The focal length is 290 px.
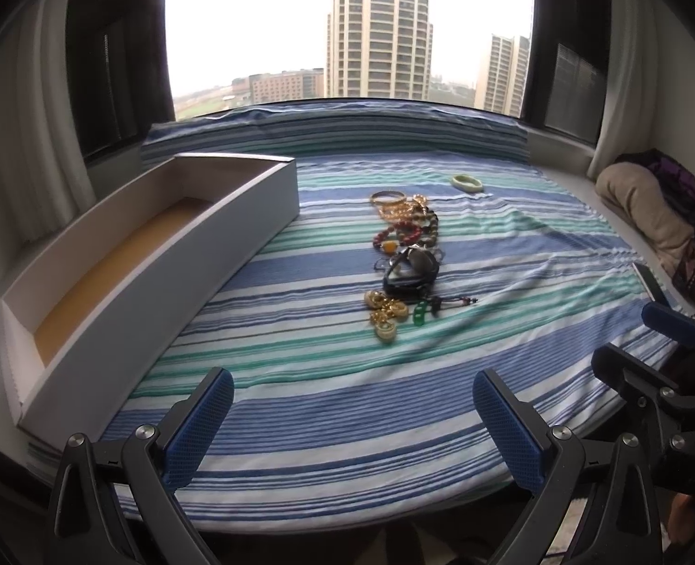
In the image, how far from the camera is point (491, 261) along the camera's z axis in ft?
1.27

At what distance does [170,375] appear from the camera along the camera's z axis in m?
0.25

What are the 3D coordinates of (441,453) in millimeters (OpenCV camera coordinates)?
(79, 144, 202)

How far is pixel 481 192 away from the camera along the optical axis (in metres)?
0.56

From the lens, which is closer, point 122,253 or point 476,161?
point 122,253

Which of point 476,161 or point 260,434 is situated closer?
point 260,434

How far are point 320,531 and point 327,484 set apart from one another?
0.144 ft

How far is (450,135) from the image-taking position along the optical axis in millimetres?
723

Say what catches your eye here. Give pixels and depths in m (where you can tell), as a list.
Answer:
- pale green bangle (468,183)
- striped bolster (336,126): 0.670 m
- long white open box (136,261)
- dark watch (412,272): 0.367 m

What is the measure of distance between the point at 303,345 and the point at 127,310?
0.18 m

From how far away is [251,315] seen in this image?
0.31m

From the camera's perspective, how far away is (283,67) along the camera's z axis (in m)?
0.67

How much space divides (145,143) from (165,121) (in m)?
0.14

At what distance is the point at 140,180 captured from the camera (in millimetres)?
420

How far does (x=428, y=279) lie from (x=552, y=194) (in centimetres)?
59.0

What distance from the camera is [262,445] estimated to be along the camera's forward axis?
0.21 m

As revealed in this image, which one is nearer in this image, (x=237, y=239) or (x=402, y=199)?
(x=237, y=239)

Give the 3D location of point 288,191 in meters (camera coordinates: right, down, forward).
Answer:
(-0.090, -0.139, 0.418)
